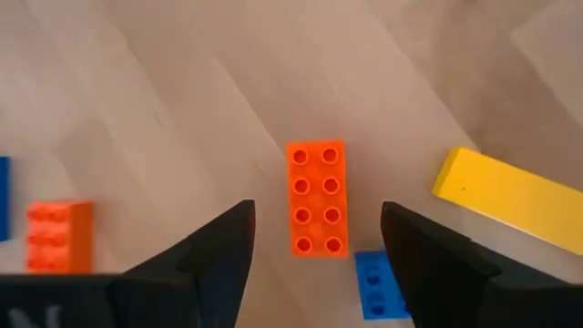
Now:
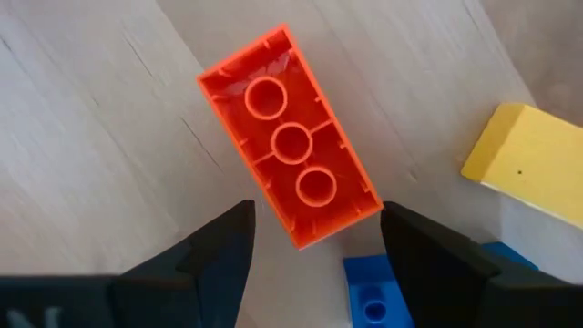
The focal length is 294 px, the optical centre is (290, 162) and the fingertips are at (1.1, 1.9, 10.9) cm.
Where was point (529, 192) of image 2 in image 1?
[471, 201]
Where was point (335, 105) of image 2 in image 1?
[352, 155]
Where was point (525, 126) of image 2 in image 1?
[461, 160]
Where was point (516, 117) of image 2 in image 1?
[456, 155]
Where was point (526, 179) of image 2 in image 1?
[468, 192]
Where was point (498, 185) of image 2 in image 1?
[449, 196]
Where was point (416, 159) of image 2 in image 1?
[399, 184]
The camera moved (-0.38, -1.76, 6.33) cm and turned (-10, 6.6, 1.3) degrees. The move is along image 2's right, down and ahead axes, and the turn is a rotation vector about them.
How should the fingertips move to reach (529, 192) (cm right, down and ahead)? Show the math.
Same point in image 1: (471, 201)
Lens distortion: small
Corrected for the turn = (471, 201) rotated by (10, -6.6, -1.3) degrees = (426, 145)
Parallax in x = 426 - 529 = -103 px
Pixels from centre = 426 - 290 = 136 px
Depth = (focal length * move right - pixels from centre * move ahead) / parallax = (294 * (-0.38) - 136 * 6.33) / (-103) = (-111.72 - 860.88) / (-103) = -972.6 / (-103) = 9.4 cm
Right of the camera = (x - centre x) * depth / focal length = (529 - 290) * 9.4 / 294 = 7.6 cm
Down from the camera = (y - centre y) * depth / focal length = (192 - 162) * 9.4 / 294 = 1.0 cm
Offset = (right, down, depth) - fingertips = (7.6, 1.0, 9.4) - (1.1, 1.9, 10.9) = (6.5, -0.9, -1.5) cm
Between the fingers? no
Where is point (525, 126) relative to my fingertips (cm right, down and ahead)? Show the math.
Same point in image 1: (461, 160)
Lens distortion: small
Corrected for the turn = (461, 160) rotated by (10, -6.6, -1.3) degrees = (420, 106)
Parallax in x = 420 - 525 = -105 px
Pixels from centre = 420 - 290 = 130 px
Depth = (focal length * move right - pixels from centre * move ahead) / parallax = (294 * (-0.38) - 130 * 6.33) / (-105) = (-111.72 - 822.9) / (-105) = -934.62 / (-105) = 8.9 cm
Right of the camera = (x - centre x) * depth / focal length = (525 - 290) * 8.9 / 294 = 7.1 cm
Down from the camera = (y - centre y) * depth / focal length = (126 - 162) * 8.9 / 294 = -1.1 cm
Offset = (right, down, depth) - fingertips = (7.1, -1.1, 8.9) - (1.1, 1.9, 10.9) = (6.0, -3.0, -2.0) cm
Between the fingers? no
